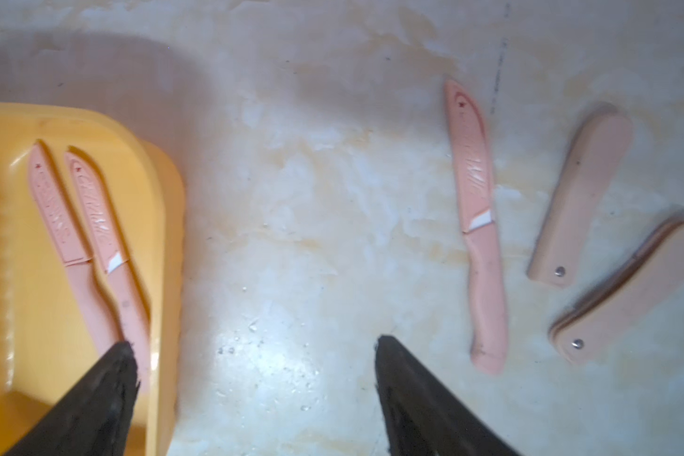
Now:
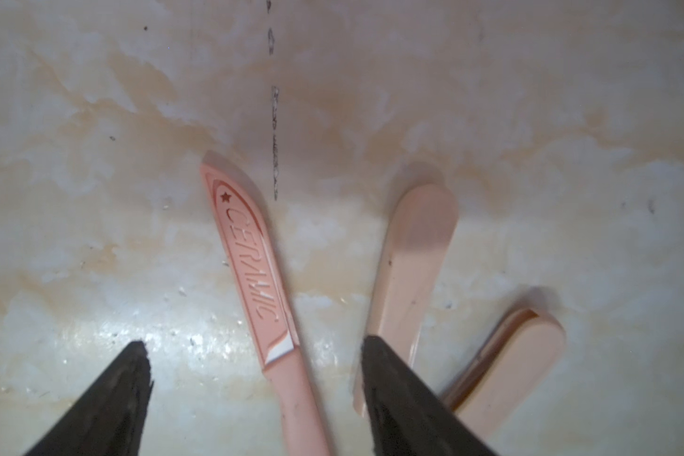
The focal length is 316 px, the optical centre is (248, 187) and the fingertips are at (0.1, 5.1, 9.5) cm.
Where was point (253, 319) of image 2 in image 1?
[463, 195]
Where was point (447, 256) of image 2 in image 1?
[616, 172]
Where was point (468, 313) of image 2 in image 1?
[628, 221]
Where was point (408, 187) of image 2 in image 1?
[592, 117]
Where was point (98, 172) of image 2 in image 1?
[372, 79]
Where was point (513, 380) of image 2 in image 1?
[665, 274]
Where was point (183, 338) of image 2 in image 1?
[403, 205]
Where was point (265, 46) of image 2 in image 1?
[503, 12]
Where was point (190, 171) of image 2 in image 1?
[435, 86]
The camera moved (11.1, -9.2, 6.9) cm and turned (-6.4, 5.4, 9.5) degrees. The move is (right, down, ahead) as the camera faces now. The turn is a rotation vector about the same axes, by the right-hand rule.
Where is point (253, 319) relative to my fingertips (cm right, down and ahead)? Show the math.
Match in image 1: (463, 195)
Lens distortion: small
Without the rotation = (463, 195) rotated by (6.4, -5.4, -9.5) degrees = (419, 129)
Shift in y = 129 − 319 = -190 px
Pixels from centre = 129 − 187 = -58 px
Depth = (focal length × move down − pixels from centre × move ahead) / shift = (316 × (-9.2) − (-58) × 6.9) / (-190) = (-2907.2 − (-400.2)) / (-190) = -2507 / (-190) = 13.2 cm
Right of the camera ≈ 0.2 cm
Down from the camera ≈ 5.1 cm
From the fingertips = (right, down, depth) − fingertips = (0.2, 5.1, 13.2) − (0.1, 5.1, 9.5) = (0.1, 0.0, 3.7) cm
Between the fingers? no
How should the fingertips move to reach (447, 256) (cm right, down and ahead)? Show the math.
Match in image 1: (616, 172)
Lens distortion: small
Without the rotation = (616, 172) rotated by (6.4, -5.4, -9.5) degrees = (550, 86)
Shift in y = 86 − 256 = -170 px
Pixels from centre = 86 − 187 = -101 px
Depth = (focal length × move down − pixels from centre × move ahead) / shift = (316 × (-9.2) − (-101) × 6.9) / (-170) = (-2907.2 − (-696.9)) / (-170) = -2210.3 / (-170) = 13.0 cm
Right of the camera = (x − centre x) × depth / focal length = (447 − 248) × 13.0 / 316 = 8.2 cm
Down from the camera = (y − centre y) × depth / focal length = (256 − 187) × 13.0 / 316 = 2.8 cm
From the fingertips = (right, down, depth) − fingertips = (8.2, 2.8, 13.0) − (0.1, 5.1, 9.5) = (8.1, -2.3, 3.5) cm
Between the fingers? no
